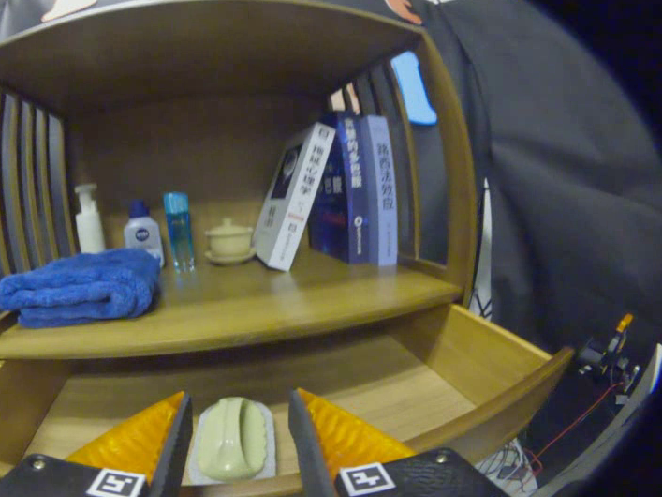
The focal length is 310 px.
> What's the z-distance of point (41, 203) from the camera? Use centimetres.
30.2
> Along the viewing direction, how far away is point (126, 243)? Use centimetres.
42.0
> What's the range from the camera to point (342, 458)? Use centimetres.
8.1
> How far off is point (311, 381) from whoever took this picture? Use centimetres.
33.3
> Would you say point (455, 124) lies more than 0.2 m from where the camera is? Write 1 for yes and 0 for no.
1
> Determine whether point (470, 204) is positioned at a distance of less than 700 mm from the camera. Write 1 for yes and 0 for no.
1
